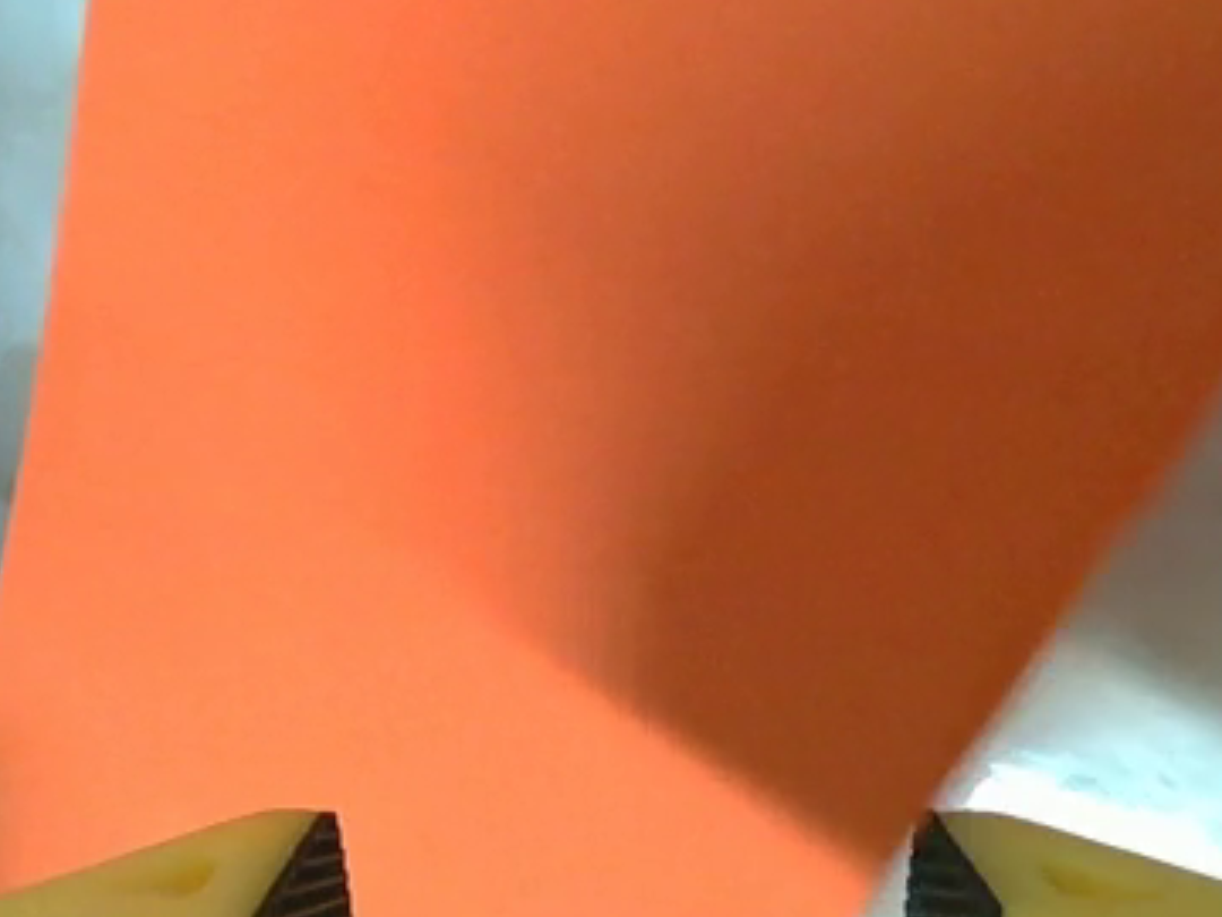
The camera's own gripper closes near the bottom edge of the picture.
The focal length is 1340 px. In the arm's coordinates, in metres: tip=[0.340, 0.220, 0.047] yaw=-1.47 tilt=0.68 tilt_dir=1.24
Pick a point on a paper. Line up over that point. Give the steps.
Paper: pixel (656, 293)
Where the gripper would land: (861, 699)
Gap right in the picture ≈ -0.021 m
Gap up in the picture ≈ 0.035 m
Picture right, in the arm's axes = (cos(yaw), sin(yaw)) = (cos(-1.47), sin(-1.47)) = (0.101, -0.995)
Picture up, in the arm's axes = (-sin(yaw), cos(yaw)) = (0.995, 0.101)
Move = gap right · picture right + gap up · picture up = -0.021 · (0.101, -0.995) + 0.035 · (0.995, 0.101) = (0.033, 0.024) m
Goal = tip + move = (0.340, 0.220) + (0.033, 0.024) = (0.373, 0.244) m
Length of the move = √(0.033² + 0.024²) = 0.041 m
Lined up before the move (within 0.02 m)? 0.041 ≥ 0.02, so no
